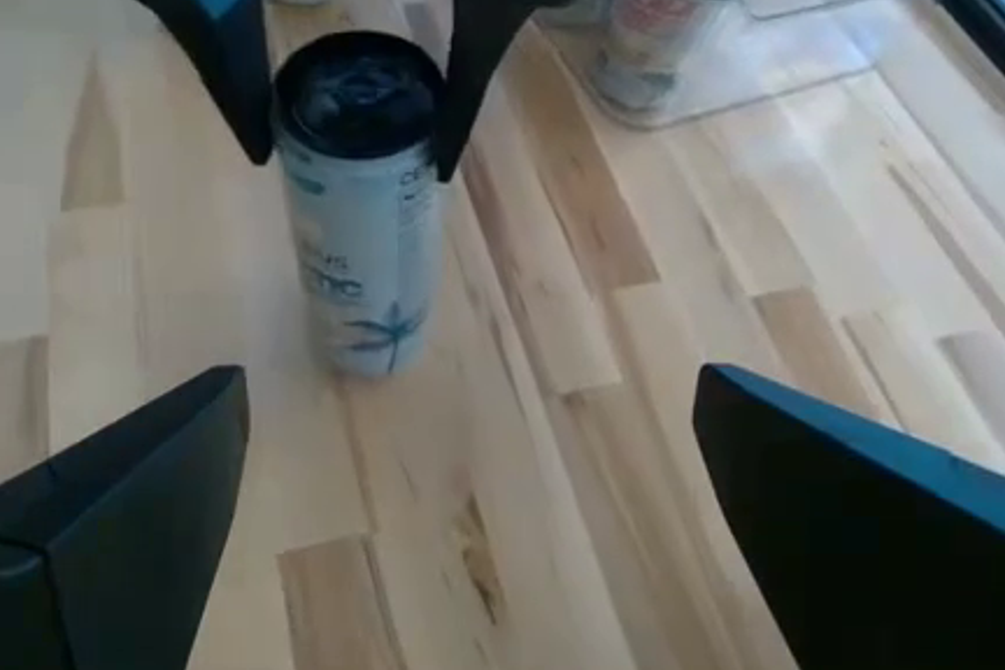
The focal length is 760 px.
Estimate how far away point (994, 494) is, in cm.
6.7
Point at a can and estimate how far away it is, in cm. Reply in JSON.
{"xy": [357, 82], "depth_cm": 23.4}
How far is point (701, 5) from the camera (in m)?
0.391
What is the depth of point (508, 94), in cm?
46.2
